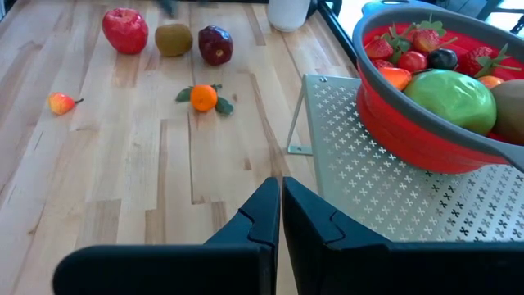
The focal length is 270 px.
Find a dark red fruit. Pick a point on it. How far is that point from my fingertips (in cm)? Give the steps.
Where the fingertips would meet: pixel (285, 192), depth ~ 10.9 cm
Dark red fruit: pixel (215, 41), depth ~ 48.5 cm
Ahead = object depth - fingertip depth = 48.5 - 10.9 = 37.6 cm
Right of the fingertips ~ -9.1 cm
Down from the fingertips ~ -21.0 cm
Total distance = sqrt(ahead**2 + right**2 + down**2) = sqrt(37.6**2 + (-9.1)**2 + (-21.0)**2) = 44.0 cm
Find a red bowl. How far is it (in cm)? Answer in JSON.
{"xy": [437, 147], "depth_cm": 19.9}
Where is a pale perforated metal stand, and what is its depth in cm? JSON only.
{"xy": [417, 205], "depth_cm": 22.4}
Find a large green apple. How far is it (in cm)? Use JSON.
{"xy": [444, 90], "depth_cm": 21.0}
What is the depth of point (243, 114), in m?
0.454
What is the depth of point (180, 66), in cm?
51.2
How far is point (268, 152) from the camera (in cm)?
41.1
